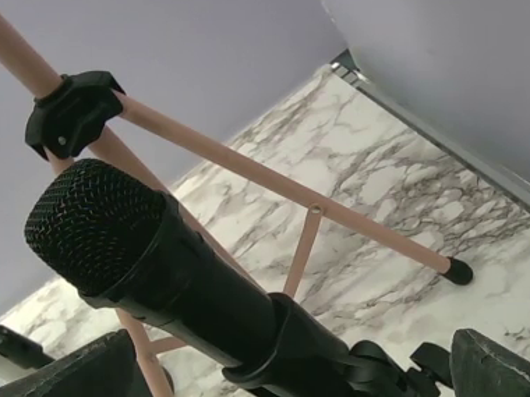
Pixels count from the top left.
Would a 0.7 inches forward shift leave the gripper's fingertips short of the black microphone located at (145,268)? yes
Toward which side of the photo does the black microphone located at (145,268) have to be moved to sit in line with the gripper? right
